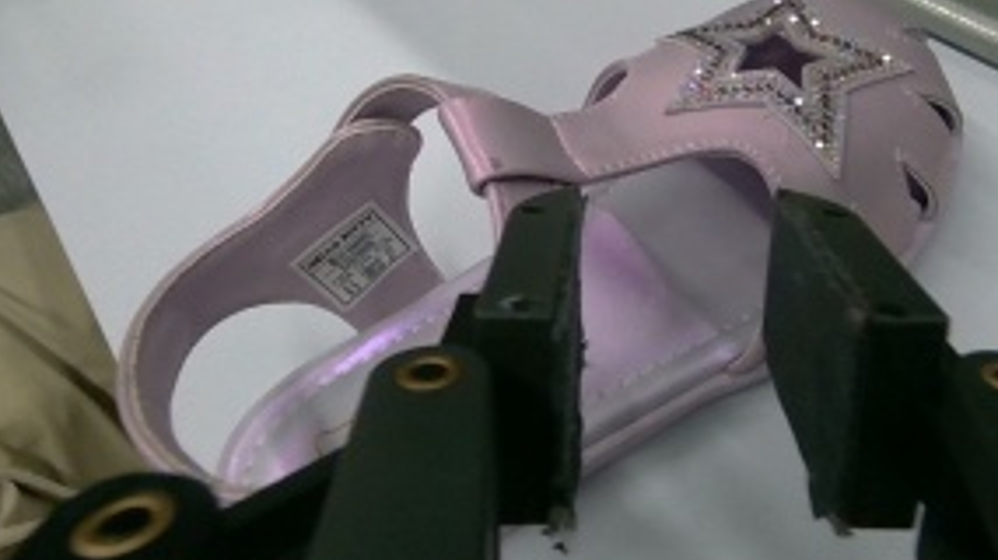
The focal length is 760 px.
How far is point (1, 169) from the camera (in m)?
1.123
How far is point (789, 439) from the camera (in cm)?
15.0
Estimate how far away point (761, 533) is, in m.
0.140
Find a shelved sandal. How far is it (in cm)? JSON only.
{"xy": [789, 96], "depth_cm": 14.4}
